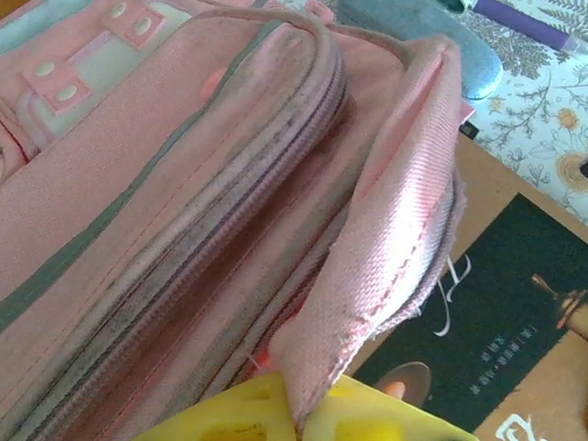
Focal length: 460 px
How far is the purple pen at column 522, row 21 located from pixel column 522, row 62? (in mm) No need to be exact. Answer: approx. 44 millimetres
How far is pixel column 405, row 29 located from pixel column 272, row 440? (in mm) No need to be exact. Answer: approx. 384 millimetres
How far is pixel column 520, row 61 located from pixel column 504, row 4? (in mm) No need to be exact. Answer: approx. 61 millimetres
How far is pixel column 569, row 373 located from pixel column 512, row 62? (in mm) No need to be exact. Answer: approx. 345 millimetres
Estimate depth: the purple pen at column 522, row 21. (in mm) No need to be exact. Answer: approx. 439 millimetres
